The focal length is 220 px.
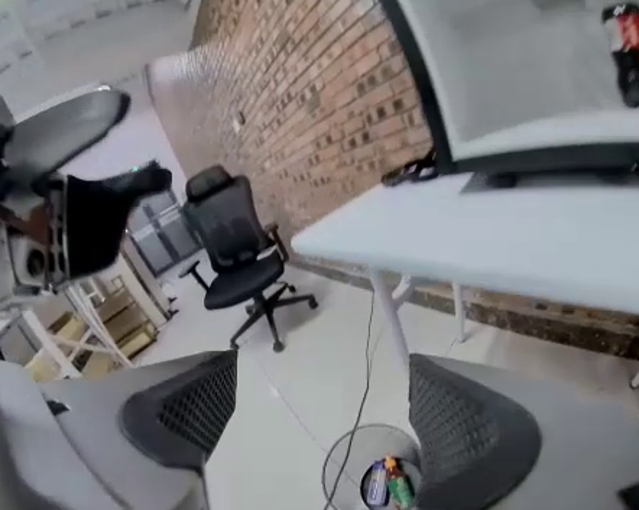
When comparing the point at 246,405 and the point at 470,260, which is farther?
the point at 246,405

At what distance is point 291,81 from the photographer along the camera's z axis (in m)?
0.906

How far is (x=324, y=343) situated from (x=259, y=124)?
147.8cm

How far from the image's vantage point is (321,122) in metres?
0.942

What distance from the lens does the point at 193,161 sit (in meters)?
3.568

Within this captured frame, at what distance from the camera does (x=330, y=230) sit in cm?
32.8

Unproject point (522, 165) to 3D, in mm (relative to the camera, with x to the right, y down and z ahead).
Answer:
(195, -84, 150)

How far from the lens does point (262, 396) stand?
0.982m

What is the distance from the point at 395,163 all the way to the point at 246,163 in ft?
5.016

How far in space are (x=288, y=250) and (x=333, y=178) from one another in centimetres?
120.4

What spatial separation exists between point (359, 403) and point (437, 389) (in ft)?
2.969

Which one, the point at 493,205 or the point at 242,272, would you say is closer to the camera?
the point at 493,205

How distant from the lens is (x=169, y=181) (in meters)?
0.169

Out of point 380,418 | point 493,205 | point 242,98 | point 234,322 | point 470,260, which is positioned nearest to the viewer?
point 470,260

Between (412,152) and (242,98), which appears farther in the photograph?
(242,98)

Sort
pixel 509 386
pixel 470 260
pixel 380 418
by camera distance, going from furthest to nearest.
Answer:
pixel 380 418
pixel 470 260
pixel 509 386

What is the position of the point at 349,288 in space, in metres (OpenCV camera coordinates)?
(0.214, 0.243, 1.557)

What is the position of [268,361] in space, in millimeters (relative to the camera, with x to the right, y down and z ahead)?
(-301, 628, 1193)

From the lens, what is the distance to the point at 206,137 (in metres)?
2.338

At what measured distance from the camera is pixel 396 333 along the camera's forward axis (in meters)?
0.477

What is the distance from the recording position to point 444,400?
2.74 inches

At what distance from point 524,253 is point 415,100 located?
2.313ft

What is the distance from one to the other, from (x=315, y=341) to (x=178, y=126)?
4330 millimetres
